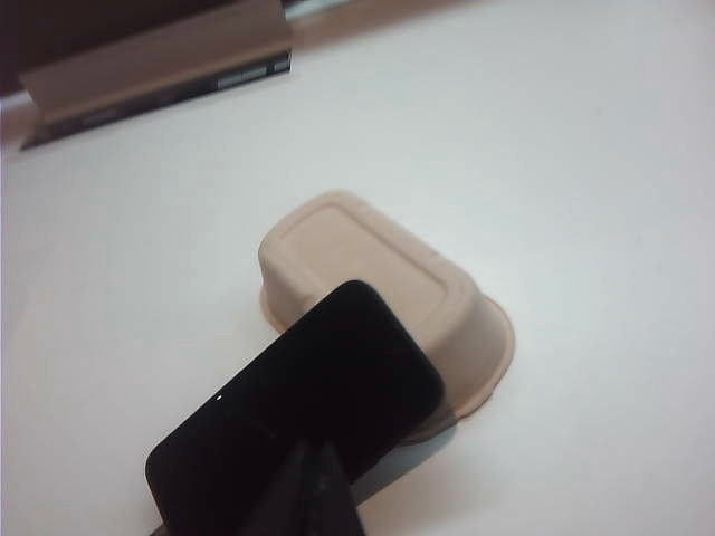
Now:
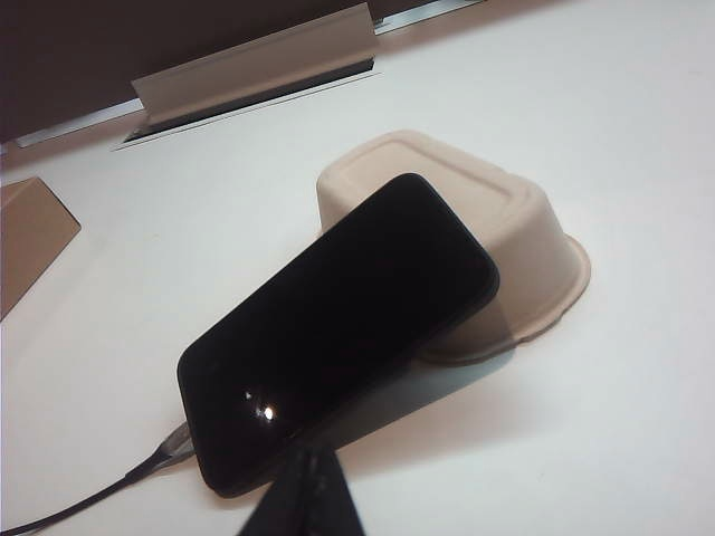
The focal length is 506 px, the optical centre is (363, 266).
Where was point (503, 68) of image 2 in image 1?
[422, 85]
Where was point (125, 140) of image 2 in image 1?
[21, 147]
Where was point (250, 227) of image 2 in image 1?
[187, 277]
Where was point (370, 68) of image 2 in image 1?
[287, 70]
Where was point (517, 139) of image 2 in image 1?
[442, 179]
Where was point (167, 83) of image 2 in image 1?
[59, 79]
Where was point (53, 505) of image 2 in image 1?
out of view
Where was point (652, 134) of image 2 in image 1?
[561, 183]
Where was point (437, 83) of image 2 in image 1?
[358, 97]
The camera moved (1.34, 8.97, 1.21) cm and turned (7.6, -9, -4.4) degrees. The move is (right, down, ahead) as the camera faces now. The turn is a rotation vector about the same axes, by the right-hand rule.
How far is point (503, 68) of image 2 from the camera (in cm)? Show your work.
Same point in image 1: (422, 85)
Lens distortion: small
Without the rotation = (422, 85) rotated by (-7.6, 9, 4.4) degrees = (512, 161)
Disparity in y = 161 - 68 = 93 px
Pixels from centre = 161 - 266 = -105 px
Depth = (focal length * move down - pixels from centre * move ahead) / disparity = (506 * 8.97 - (-105) * 1.21) / 93 = (4538.82 - (-127.05)) / 93 = 4665.87 / 93 = 50.2 cm
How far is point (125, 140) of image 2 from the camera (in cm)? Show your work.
Same point in image 1: (21, 147)
Lens distortion: small
Without the rotation = (21, 147) rotated by (-7.6, 9, 4.4) degrees = (139, 203)
Disparity in y = 203 - 140 = 63 px
Pixels from centre = 203 - 266 = -63 px
Depth = (focal length * move down - pixels from centre * move ahead) / disparity = (506 * 8.97 - (-63) * 1.21) / 63 = (4538.82 - (-76.23)) / 63 = 4615.05 / 63 = 73.3 cm
